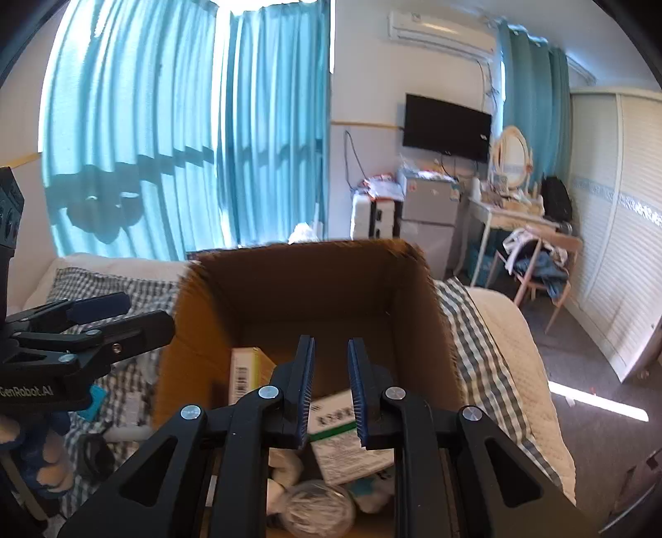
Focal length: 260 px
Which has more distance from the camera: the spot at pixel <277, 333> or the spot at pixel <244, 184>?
spot at pixel <244, 184>
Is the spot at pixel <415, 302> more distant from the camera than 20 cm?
yes
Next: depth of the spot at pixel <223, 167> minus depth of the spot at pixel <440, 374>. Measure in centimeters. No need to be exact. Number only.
177
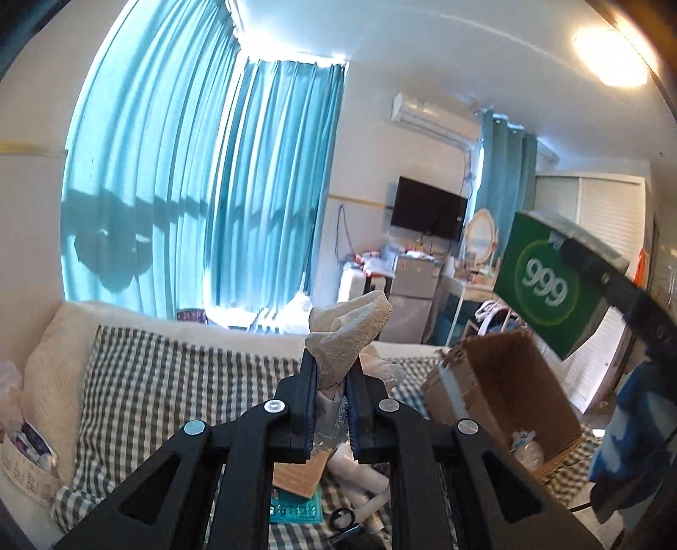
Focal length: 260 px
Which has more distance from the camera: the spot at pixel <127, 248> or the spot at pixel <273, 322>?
spot at pixel <273, 322>
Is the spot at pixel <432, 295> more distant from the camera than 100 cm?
yes
